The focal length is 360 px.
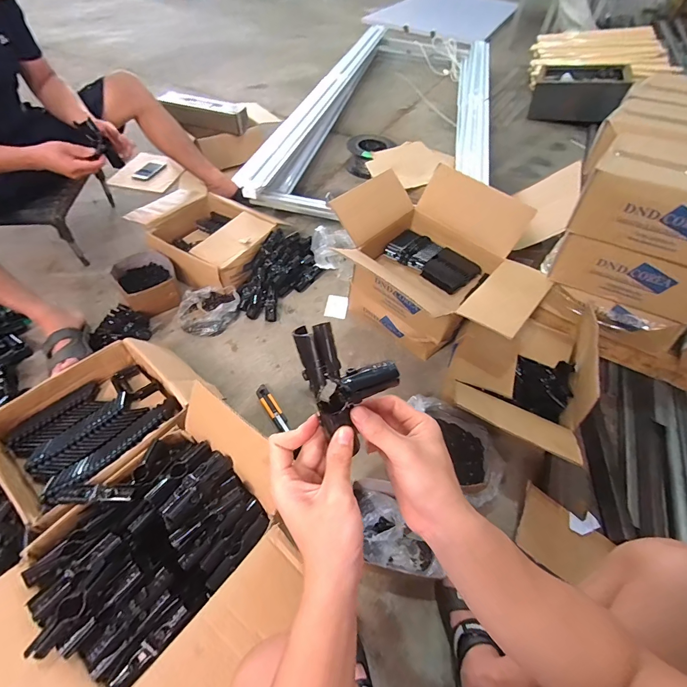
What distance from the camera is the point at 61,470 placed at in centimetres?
74.9

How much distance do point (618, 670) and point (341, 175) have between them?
5.631ft

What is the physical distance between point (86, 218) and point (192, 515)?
132.6cm

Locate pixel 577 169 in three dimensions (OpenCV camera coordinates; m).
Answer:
(0.768, -0.571, 1.183)

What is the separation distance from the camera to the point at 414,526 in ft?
1.105

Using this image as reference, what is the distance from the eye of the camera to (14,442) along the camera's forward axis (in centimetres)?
77.9

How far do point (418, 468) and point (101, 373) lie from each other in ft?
2.857

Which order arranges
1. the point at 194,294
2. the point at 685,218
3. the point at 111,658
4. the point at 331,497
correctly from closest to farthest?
the point at 331,497
the point at 111,658
the point at 685,218
the point at 194,294

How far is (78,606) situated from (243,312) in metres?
0.767

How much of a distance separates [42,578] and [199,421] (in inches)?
12.48

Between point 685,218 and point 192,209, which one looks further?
point 192,209

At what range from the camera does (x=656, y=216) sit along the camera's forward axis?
68.7 centimetres

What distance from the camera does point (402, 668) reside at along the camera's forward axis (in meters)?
0.649

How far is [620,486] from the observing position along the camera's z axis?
84.5 centimetres

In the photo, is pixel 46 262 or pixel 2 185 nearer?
pixel 2 185

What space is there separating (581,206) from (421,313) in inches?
15.77

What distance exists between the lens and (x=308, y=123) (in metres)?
1.577

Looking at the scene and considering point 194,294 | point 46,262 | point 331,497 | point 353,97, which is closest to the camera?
point 331,497

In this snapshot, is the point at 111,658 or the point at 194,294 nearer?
the point at 111,658

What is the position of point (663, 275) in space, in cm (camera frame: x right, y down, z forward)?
(67.2, -14.3, 75.7)

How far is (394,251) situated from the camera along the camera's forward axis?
1.053 metres

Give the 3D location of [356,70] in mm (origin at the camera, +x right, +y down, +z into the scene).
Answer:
(77, -1556, 2054)

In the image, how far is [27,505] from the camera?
2.147ft
